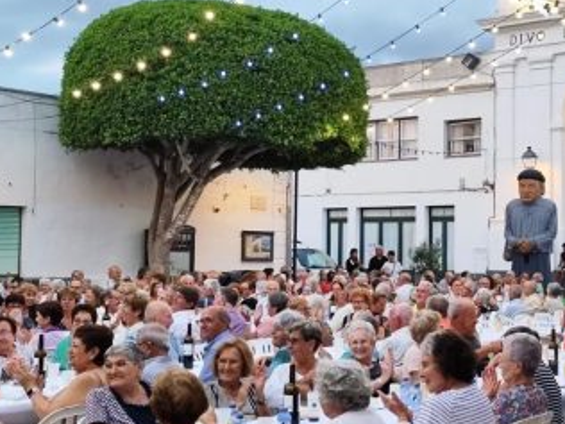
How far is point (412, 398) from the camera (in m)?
6.13
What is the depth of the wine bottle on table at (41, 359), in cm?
698.8
